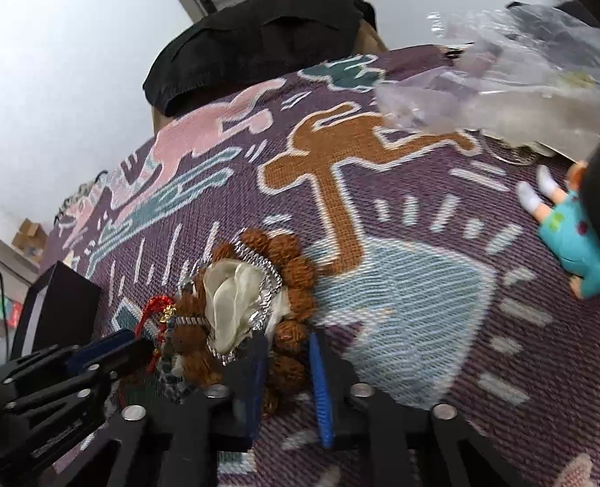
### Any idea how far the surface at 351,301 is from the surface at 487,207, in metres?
~0.103 metres

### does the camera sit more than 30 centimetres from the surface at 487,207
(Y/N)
N

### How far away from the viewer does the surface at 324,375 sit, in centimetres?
~8.5 centimetres

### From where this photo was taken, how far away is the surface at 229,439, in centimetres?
~5.8 centimetres

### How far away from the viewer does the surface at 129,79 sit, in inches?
~45.6 inches

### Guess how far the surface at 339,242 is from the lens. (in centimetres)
~16.1 centimetres

